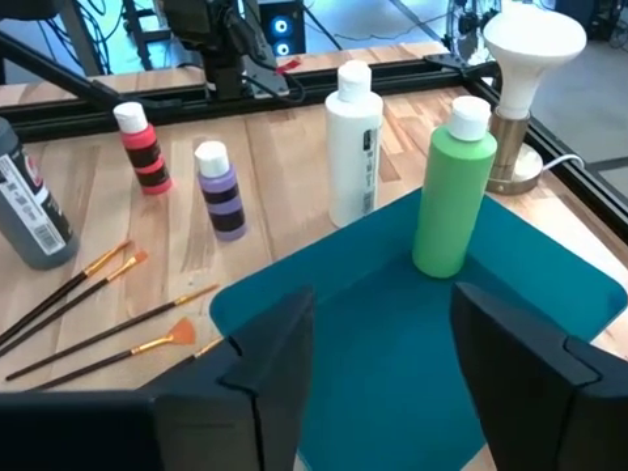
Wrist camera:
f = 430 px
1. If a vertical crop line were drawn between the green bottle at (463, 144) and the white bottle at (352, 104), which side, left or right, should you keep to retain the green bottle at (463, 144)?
right
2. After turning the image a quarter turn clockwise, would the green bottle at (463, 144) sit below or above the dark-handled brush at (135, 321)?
below
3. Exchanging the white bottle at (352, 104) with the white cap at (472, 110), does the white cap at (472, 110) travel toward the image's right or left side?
left
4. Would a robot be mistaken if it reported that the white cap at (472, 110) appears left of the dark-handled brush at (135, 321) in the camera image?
yes
